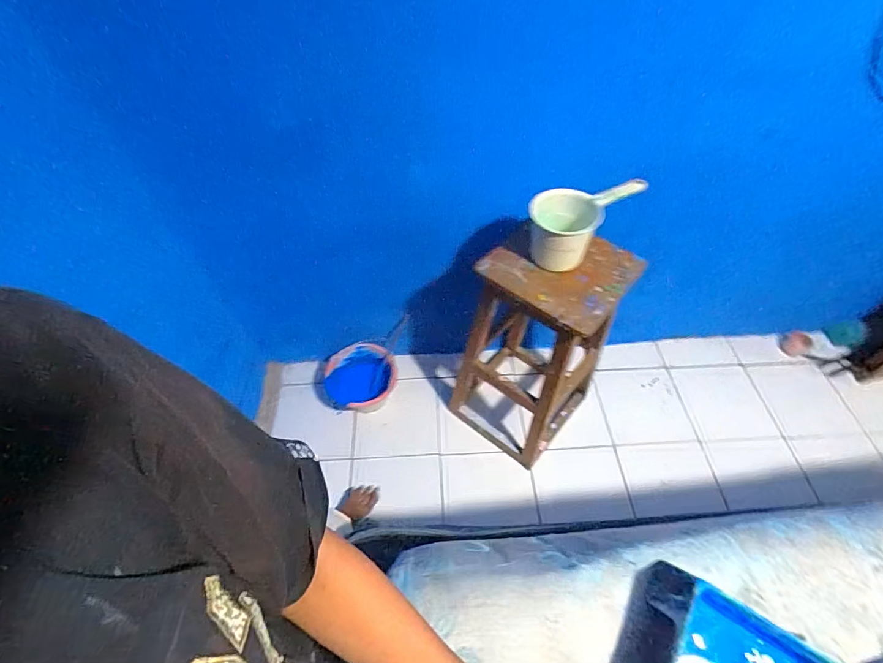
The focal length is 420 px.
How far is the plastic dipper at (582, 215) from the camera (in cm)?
91.8
